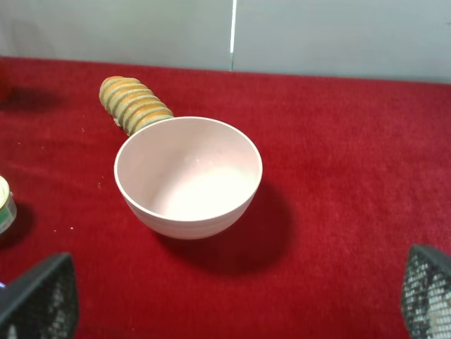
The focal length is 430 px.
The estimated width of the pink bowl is 5.6 in.
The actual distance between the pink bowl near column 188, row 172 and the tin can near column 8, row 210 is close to 7.4 in.
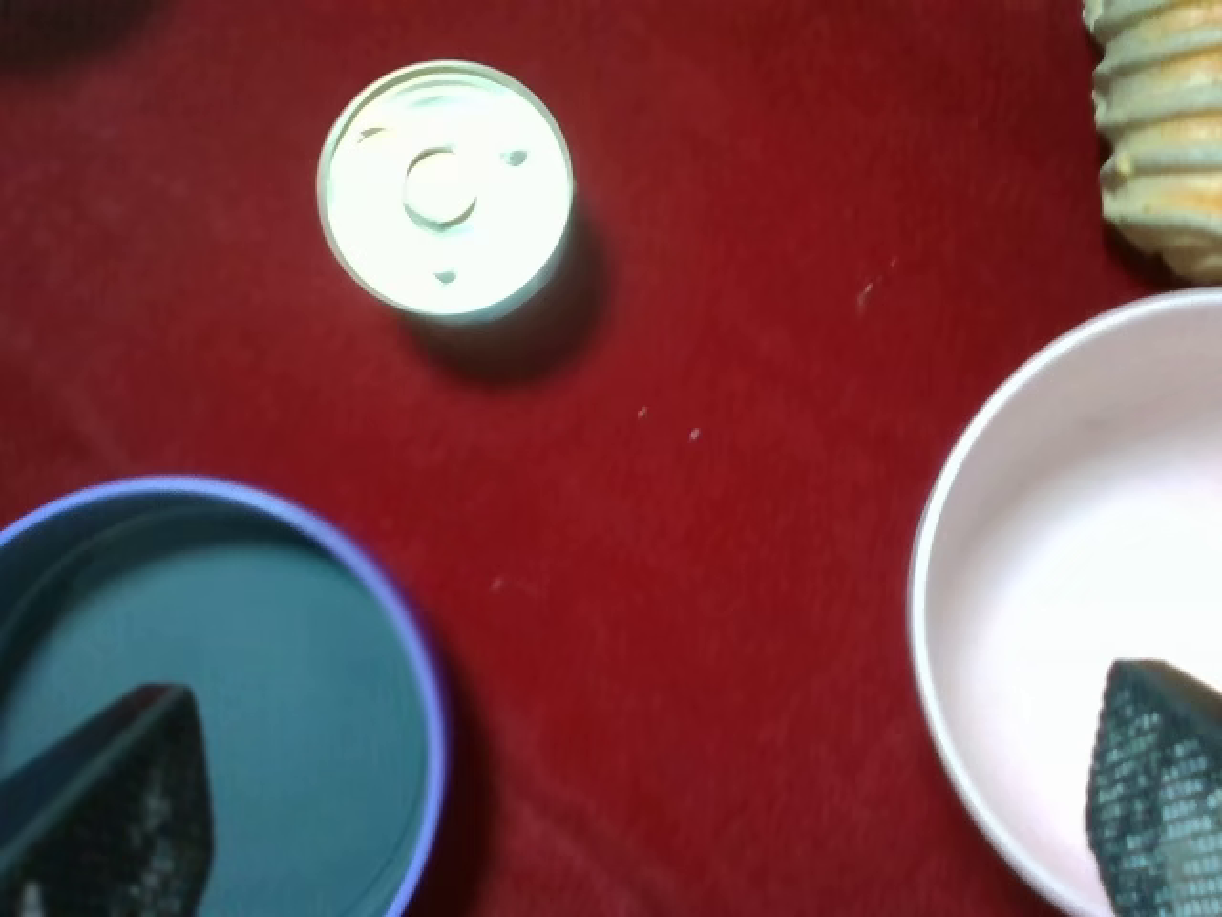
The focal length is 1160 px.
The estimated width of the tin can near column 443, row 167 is 2.7 in.
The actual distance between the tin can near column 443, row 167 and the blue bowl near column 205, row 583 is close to 5.4 in.
